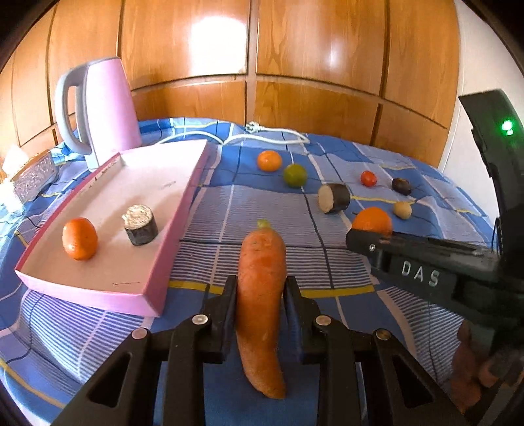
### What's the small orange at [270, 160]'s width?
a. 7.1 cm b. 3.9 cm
b. 3.9 cm

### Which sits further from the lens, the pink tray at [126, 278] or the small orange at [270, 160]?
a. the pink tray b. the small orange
b. the small orange

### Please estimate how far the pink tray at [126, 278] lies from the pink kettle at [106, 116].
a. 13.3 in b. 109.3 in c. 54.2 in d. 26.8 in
a. 13.3 in

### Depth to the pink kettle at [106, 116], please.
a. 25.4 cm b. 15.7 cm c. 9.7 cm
a. 25.4 cm

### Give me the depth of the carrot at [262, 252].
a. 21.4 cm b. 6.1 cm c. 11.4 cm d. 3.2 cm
c. 11.4 cm

